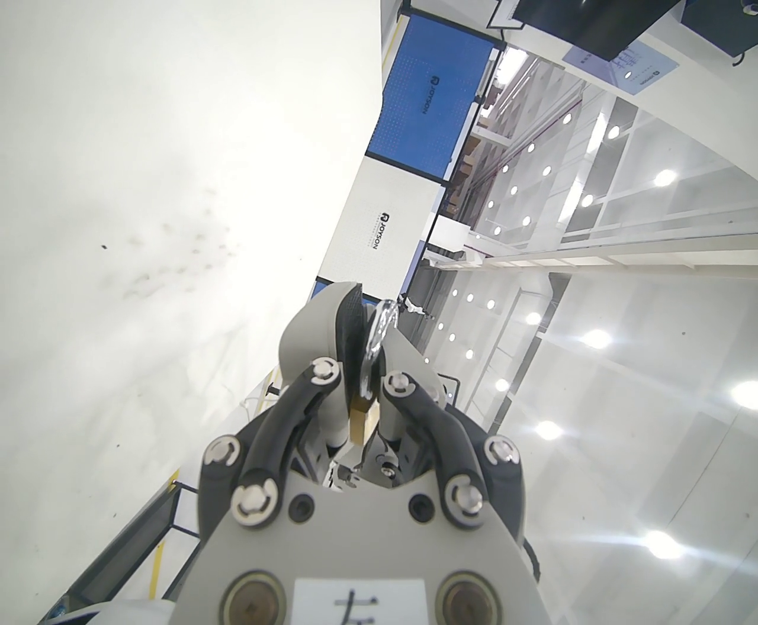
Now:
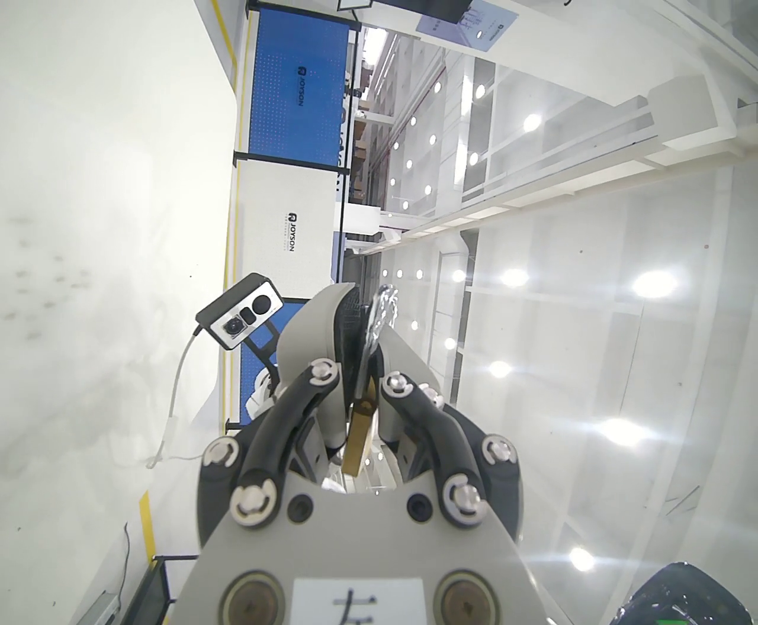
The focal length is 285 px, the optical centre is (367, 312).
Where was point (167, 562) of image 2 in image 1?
[182, 490]
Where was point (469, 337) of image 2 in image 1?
[525, 385]
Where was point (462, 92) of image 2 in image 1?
[594, 129]
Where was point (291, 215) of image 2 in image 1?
[384, 215]
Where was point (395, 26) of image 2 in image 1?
[541, 52]
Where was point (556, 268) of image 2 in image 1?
[648, 343]
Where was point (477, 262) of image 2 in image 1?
[558, 310]
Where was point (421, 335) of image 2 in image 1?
[472, 366]
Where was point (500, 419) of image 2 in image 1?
[532, 482]
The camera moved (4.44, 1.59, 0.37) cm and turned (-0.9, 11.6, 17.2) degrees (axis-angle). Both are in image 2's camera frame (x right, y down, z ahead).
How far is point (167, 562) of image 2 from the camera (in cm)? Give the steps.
In image 1: (182, 490)
Lens distortion: too large to triangulate
Depth by eye ≈ 172.6 cm
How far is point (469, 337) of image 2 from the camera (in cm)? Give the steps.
In image 1: (525, 385)
Lens distortion: small
With the camera's turn undone = (525, 385) rotated by (0.9, -11.6, -17.2) degrees = (469, 337)
Parallax in x = 469 - 469 = 0 px, too small to triangulate
Depth by eye ≈ 584.2 cm
